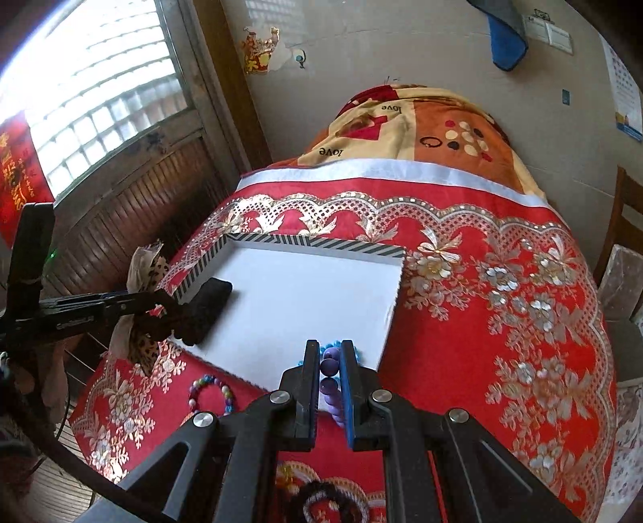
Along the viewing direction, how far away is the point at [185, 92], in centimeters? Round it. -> The depth of the point at [185, 92] is 48 cm.
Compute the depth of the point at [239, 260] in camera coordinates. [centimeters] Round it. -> The distance from the camera to the point at [239, 260] is 43 cm.
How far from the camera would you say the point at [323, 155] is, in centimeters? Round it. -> Along the camera's viewing axis, the point at [323, 155] is 49 cm out.
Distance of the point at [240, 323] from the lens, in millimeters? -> The point at [240, 323] is at a depth of 330 mm.
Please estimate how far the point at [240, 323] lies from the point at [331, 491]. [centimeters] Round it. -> The distance from the point at [240, 323] to the point at [331, 491] is 24 cm.
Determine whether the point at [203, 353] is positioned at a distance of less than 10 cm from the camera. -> no
